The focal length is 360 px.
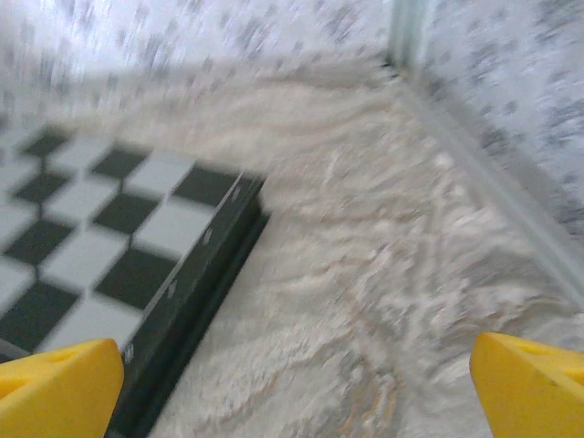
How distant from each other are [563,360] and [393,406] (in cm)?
14.1

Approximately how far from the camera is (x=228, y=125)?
0.376m

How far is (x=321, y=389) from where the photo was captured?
0.201m

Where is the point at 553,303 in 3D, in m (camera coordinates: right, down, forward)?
(0.168, 0.054, 0.227)

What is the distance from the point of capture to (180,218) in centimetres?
23.8

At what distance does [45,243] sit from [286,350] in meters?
0.170

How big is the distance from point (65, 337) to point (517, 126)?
1.322 ft

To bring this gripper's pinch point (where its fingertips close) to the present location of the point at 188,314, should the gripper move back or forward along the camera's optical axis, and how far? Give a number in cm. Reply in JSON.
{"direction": "forward", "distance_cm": 11.1}

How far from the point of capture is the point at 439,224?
27.4cm

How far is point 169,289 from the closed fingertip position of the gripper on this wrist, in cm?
13.1

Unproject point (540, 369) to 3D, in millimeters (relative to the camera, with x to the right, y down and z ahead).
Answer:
(49, 30, 70)

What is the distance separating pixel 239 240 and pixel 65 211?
12.4cm

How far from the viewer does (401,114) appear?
0.373 metres

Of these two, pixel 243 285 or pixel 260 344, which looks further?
pixel 243 285

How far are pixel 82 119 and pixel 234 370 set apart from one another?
0.342 meters

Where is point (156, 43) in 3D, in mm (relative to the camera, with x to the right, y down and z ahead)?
(-155, -199, 400)

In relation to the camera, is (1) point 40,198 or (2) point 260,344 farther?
(1) point 40,198

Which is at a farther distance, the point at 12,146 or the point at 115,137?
the point at 115,137

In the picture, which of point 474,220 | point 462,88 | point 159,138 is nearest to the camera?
point 474,220

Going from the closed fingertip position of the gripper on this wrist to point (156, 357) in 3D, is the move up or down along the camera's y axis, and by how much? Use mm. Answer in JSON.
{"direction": "down", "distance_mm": 36}

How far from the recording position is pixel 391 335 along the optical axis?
0.219m

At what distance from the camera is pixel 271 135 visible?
36.0cm

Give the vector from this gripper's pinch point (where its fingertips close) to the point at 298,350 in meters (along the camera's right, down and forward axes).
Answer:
(0.002, 0.044, 0.123)

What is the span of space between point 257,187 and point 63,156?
0.169m

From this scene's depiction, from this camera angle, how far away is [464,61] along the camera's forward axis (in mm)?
394

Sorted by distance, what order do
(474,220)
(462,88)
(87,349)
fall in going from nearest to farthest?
(87,349) → (474,220) → (462,88)

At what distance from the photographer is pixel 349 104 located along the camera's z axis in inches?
15.32
